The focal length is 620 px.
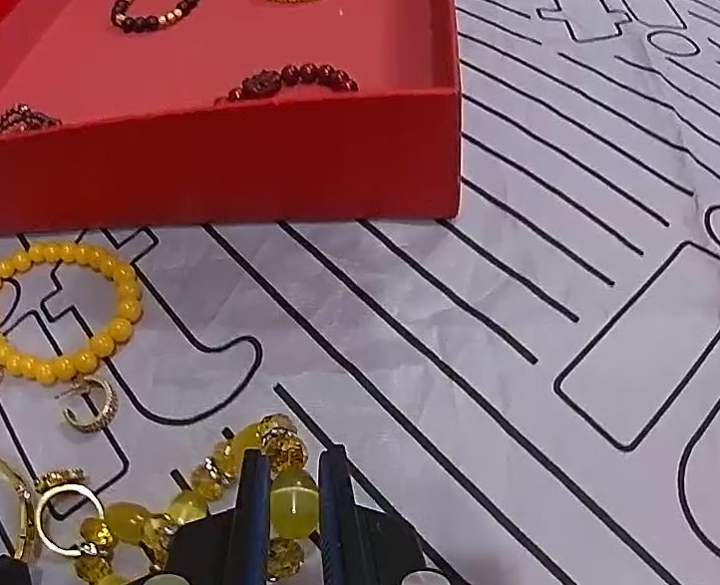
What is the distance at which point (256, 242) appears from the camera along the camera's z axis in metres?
0.203

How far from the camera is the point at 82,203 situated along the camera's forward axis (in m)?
0.201

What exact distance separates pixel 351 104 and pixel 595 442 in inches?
4.35

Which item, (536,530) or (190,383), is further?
(190,383)

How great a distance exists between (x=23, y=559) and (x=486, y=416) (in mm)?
137

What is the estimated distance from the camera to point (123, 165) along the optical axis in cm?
18.4

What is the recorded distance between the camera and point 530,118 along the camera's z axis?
22.6cm

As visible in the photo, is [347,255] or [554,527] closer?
[554,527]

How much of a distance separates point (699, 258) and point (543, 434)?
0.275ft

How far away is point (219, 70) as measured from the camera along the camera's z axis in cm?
26.7

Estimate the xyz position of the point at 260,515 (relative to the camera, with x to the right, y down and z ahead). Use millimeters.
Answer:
(-16, 37, 97)

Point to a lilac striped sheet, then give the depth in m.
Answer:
(590, 397), 0.160 m

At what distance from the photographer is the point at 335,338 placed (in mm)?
179

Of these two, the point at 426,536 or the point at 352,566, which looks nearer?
the point at 352,566

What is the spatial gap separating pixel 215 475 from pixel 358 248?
8.3 cm

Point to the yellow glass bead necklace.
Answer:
(181, 516)

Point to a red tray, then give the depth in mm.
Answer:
[192, 191], 194 mm

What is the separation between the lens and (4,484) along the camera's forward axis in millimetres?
160

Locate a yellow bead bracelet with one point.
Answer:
(59, 321)

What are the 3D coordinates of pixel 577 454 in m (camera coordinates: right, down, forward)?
(0.058, 0.042, 0.151)

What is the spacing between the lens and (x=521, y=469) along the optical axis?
0.151 metres
